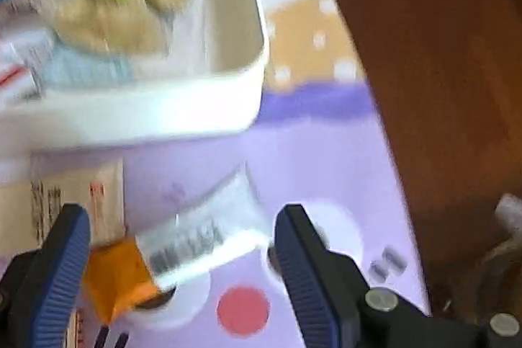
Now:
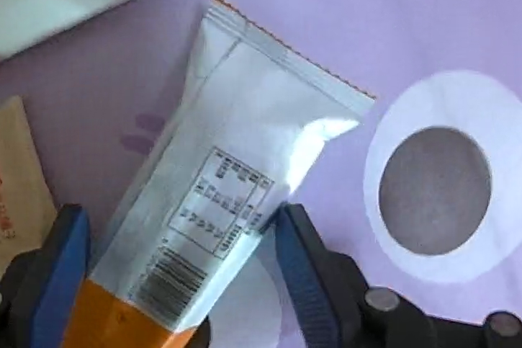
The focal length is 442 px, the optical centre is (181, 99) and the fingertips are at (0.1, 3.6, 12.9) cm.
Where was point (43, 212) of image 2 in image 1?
[119, 215]
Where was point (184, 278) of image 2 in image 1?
[171, 260]
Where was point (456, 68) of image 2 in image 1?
[324, 198]
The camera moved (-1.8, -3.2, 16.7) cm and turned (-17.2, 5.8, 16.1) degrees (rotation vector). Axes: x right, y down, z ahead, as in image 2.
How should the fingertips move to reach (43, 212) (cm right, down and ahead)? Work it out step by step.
Match in image 1: (119, 215)
Lens distortion: small
With the camera's turn undone = (119, 215) rotated by (17.2, -5.8, -16.1) degrees = (92, 101)
Shift in y = 101 - 212 = -111 px
Pixels from centre = 101 - 99 = 2 px
Depth = (focal length * move down - pixels from centre * move ahead) / shift = (442 * (-3.2) - 2 * 16.7) / (-111) = (-1414.4 - 33.4) / (-111) = -1447.8 / (-111) = 13.0 cm
Right of the camera ~ -4.3 cm
Down from the camera ~ 3.6 cm
Offset = (right, down, depth) - fingertips = (-4.3, 3.6, 13.0) - (0.1, 3.6, 12.9) = (-4.4, 0.0, 0.1) cm
If I closed now, would that point be between the fingertips? maybe
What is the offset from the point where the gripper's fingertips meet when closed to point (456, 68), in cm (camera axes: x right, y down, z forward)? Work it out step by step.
Match in image 1: (324, 198)
Lens distortion: too large to triangulate
Depth by eye ~ 11.8 cm
Right of the camera ~ 8.5 cm
Down from the camera ~ -1.0 cm
Offset = (right, down, depth) - fingertips = (8.5, -1.0, 11.8) - (0.1, 3.6, 12.9) = (8.4, -4.6, -1.1) cm
If I closed now, would that point be between the fingertips? no
